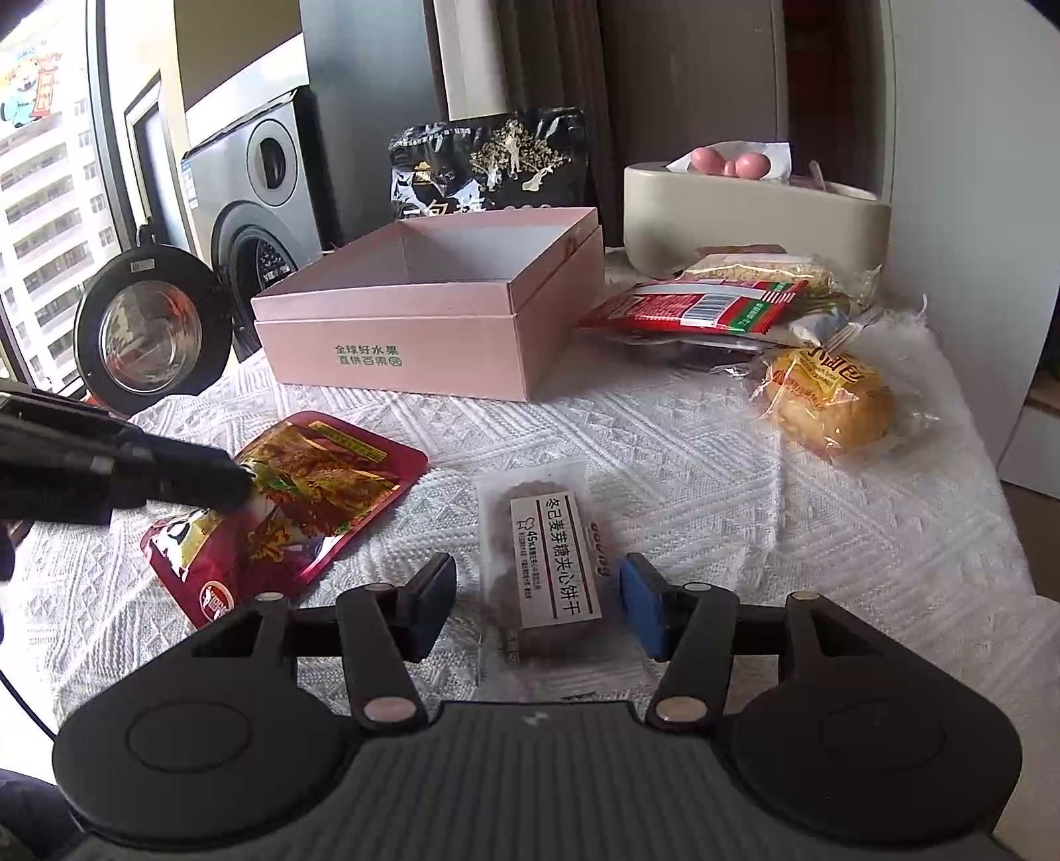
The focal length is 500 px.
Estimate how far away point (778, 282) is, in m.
0.237
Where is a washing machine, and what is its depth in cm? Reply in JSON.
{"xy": [159, 321], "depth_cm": 100.2}
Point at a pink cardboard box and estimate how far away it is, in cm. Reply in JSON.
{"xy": [469, 303], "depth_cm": 23.6}
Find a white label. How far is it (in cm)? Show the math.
Position in the image: (554, 554)
Endpoints: (516, 564), (590, 553)
Size in the image = sqrt((590 - 516)**2 + (564 - 553)**2) = 75 px
True size ~ 2.4 cm
Depth = focal length * true size / size in the image = 500 * 2.4 / 75 = 16.0 cm
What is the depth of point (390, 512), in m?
0.195
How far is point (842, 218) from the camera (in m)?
0.291
